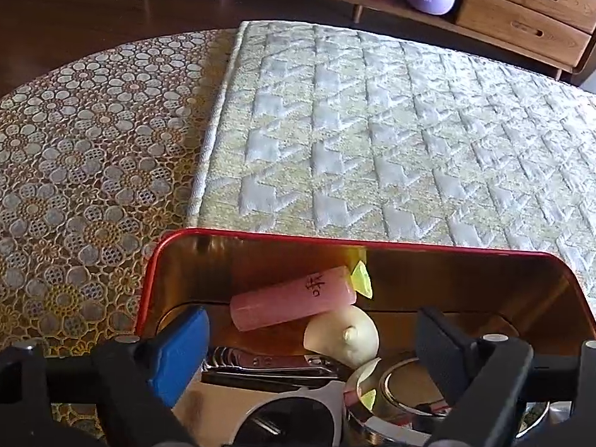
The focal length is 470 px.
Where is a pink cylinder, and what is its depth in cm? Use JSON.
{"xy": [322, 292], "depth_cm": 18.9}
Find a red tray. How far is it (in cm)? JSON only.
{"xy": [525, 294], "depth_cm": 21.0}
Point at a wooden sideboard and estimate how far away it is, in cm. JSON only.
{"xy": [536, 7], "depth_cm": 137.6}
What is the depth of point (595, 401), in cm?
6.4
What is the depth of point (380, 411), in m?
0.149
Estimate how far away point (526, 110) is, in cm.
43.3
